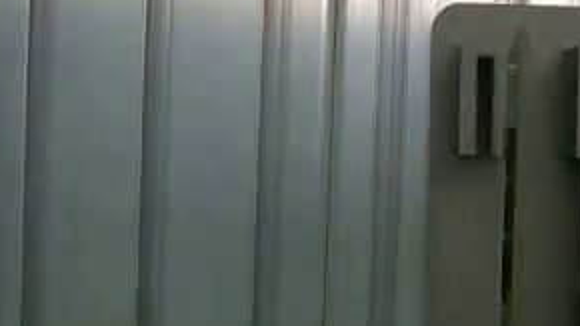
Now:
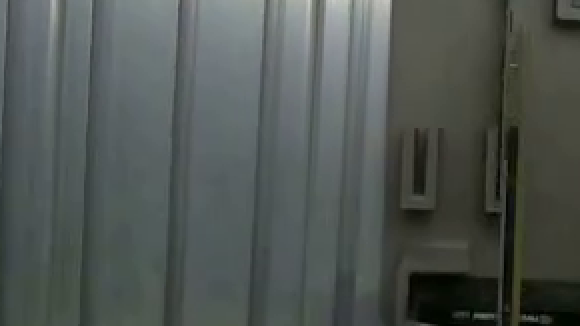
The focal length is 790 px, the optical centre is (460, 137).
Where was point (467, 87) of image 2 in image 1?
[529, 320]
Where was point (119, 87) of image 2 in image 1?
[57, 319]
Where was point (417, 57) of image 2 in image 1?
[461, 281]
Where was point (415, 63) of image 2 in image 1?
[458, 289]
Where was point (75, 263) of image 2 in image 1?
out of view
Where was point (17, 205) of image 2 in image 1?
out of view
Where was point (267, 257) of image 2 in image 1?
out of view
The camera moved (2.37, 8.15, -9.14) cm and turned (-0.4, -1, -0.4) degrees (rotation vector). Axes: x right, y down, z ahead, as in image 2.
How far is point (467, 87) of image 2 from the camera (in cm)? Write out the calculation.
Same point in image 1: (529, 320)
Lens distortion: small
Without the rotation = (529, 320) rotated by (0.4, 1, 0.4) degrees = (542, 315)
Shift in y = 315 - 87 = 228 px
Pixels from centre = 315 - 137 = 178 px
Depth = (focal length * move down - pixels from centre * move ahead) / shift = (790 * 8.15 - 178 * (-9.14)) / 228 = (6438.5 - (-1626.92)) / 228 = 8065.42 / 228 = 35.4 cm
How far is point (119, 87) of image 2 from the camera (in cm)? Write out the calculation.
Same point in image 1: (57, 319)
Lens distortion: small
Without the rotation = (57, 319) rotated by (0.4, 1, 0.4) degrees = (74, 309)
Shift in y = 309 - 87 = 222 px
Pixels from centre = 309 - 137 = 172 px
Depth = (focal length * move down - pixels from centre * move ahead) / shift = (790 * 8.15 - 172 * (-9.14)) / 222 = (6438.5 - (-1572.08)) / 222 = 8010.58 / 222 = 36.1 cm
